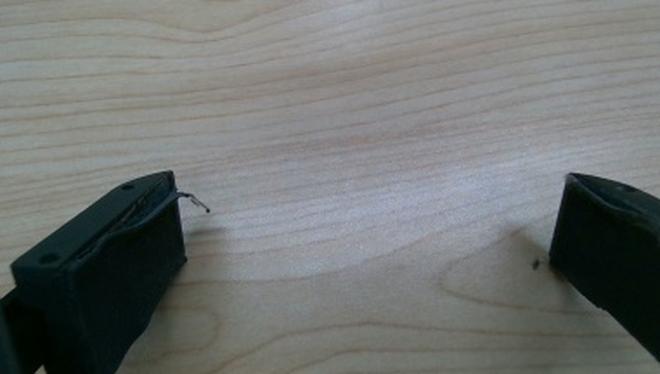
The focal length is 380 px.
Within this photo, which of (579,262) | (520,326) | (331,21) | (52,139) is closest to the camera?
(579,262)

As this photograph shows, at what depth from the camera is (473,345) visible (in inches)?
4.43

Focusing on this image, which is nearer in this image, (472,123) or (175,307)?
(175,307)

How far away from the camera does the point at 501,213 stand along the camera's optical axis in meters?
0.129

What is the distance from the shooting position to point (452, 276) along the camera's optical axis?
0.121 meters

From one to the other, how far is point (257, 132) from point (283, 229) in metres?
0.040

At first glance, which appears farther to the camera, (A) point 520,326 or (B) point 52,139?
(B) point 52,139

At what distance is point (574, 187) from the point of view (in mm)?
85

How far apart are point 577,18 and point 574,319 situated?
0.430 ft

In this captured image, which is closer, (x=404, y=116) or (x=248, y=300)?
(x=248, y=300)

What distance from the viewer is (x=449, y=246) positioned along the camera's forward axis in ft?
0.408

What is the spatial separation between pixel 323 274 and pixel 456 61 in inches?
4.07

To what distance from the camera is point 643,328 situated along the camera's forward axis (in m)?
0.072

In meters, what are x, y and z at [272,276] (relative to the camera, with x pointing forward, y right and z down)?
(0.120, -0.018, 0.028)

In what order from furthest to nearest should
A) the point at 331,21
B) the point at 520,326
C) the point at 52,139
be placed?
the point at 331,21 > the point at 52,139 > the point at 520,326

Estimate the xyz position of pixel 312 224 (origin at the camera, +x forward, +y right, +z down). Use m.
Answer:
(0.127, -0.006, 0.013)

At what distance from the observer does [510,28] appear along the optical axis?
0.533ft

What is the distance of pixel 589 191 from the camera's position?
0.269 feet

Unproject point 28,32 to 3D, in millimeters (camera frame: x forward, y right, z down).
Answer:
(162, -134, -69)

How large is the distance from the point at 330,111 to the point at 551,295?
98 mm

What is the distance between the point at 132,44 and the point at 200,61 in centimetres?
3.2

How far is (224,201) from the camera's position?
0.131 meters

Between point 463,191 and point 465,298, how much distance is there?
3.7 centimetres
